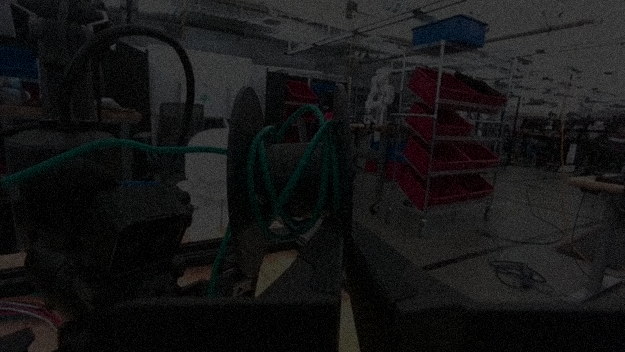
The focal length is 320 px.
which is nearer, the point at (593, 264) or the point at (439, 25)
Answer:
the point at (593, 264)
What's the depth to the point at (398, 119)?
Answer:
3.2 m
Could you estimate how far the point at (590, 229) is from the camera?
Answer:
3.2 m
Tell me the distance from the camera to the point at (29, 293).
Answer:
0.4 m
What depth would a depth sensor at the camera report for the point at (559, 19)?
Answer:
4.2 m
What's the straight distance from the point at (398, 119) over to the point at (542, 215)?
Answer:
2.1 m
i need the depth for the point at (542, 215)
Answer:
3.6 m
